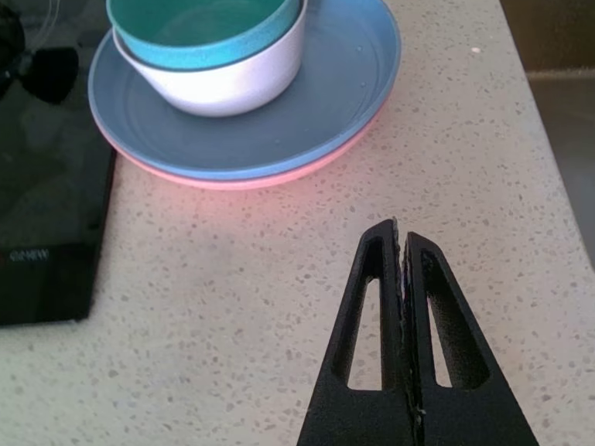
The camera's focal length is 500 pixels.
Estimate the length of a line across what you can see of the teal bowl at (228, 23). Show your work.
Physical size: about 10.1 cm
Endpoints: (112, 23), (292, 23)
Size in pixels = 292 - 112 = 180 px
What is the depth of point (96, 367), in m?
0.269
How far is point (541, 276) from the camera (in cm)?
28.9
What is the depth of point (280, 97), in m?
0.339
